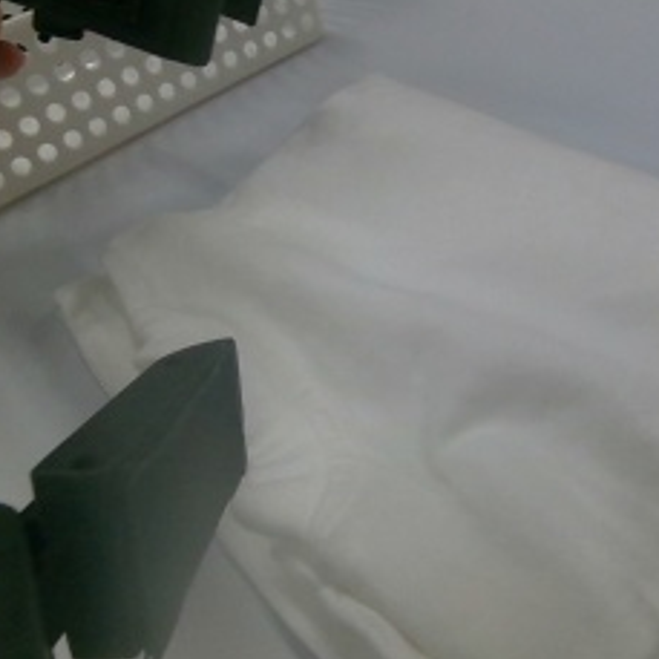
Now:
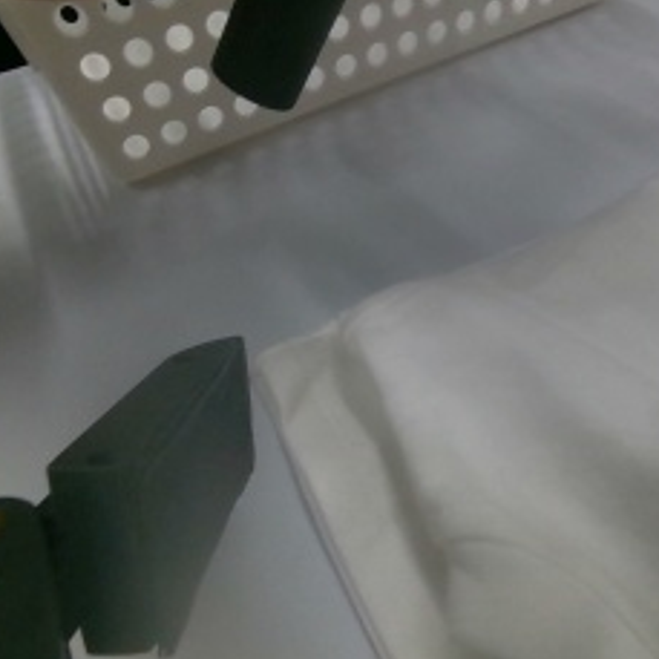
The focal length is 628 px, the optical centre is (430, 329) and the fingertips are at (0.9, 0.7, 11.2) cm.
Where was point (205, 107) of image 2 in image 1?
[15, 159]
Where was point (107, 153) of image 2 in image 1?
out of view
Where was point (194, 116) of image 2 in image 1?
[7, 166]
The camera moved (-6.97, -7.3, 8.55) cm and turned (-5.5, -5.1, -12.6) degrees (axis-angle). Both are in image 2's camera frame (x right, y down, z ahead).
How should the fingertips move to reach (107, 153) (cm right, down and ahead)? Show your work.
In image 1: out of view, so can't triangulate
Depth ≈ 21.6 cm
Right of the camera = (x - centre x) * depth / focal length = (107 - 430) * 21.6 / 628 = -11.1 cm
Down from the camera = (y - centre y) * depth / focal length = (153 - 329) * 21.6 / 628 = -6.1 cm
Offset = (right, down, depth) - fingertips = (-11.1, -6.1, 21.6) - (0.9, 0.7, 11.2) = (-12.0, -6.8, 10.4) cm
If I closed now, would that point be between the fingertips? no
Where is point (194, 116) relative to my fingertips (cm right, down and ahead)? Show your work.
In image 1: (7, 166)
Lens distortion: small
With the camera's turn undone = (7, 166) rotated by (5.5, 5.1, 12.6) degrees = (121, 28)
Parallax in y = 28 - 116 = -88 px
Pixels from centre = 28 - 329 = -301 px
Depth = (focal length * move down - pixels from centre * move ahead) / parallax = (628 * (-7.3) - (-301) * 8.55) / (-88) = (-4584.4 - (-2573.55)) / (-88) = -2010.85 / (-88) = 22.9 cm
Right of the camera = (x - centre x) * depth / focal length = (194 - 430) * 22.9 / 628 = -8.6 cm
Down from the camera = (y - centre y) * depth / focal length = (116 - 329) * 22.9 / 628 = -7.8 cm
Offset = (right, down, depth) - fingertips = (-8.6, -7.8, 22.9) - (0.9, 0.7, 11.2) = (-9.5, -8.5, 11.7) cm
If I closed now, would that point be between the fingertips? no
